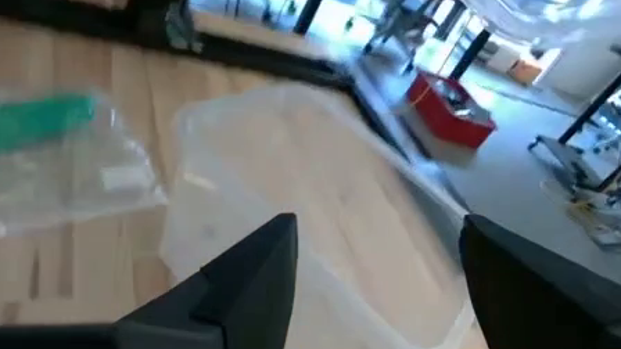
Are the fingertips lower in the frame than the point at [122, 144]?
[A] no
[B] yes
[B]
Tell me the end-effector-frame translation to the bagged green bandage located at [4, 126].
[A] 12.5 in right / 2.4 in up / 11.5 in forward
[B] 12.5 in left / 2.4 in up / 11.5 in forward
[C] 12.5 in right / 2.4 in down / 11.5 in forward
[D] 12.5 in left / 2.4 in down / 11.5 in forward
[D]
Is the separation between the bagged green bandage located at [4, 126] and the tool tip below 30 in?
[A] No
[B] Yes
[B]
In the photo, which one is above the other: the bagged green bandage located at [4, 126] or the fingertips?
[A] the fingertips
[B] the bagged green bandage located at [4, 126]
[B]
